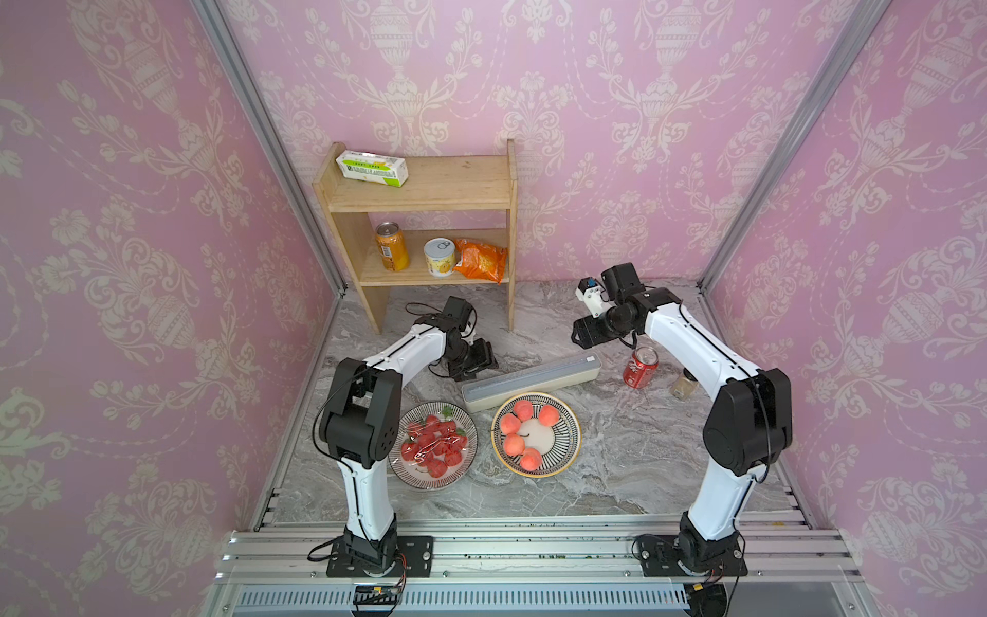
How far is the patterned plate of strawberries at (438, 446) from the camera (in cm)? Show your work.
Edge pixels: (432, 489), (444, 402)
Real size: about 19.6 cm
Size in pixels = sqrt((444 - 432)^2 + (489 - 402)^2) = 88 px
Focal length: about 380 px
Depth = focal length * real size / size in pixels = 380 * 19.6 / 88 = 84.6 cm
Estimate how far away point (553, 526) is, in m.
0.814
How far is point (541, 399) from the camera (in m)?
0.942
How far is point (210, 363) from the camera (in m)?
0.731
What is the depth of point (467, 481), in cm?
85.0
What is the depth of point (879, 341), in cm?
69.9
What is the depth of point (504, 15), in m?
0.724
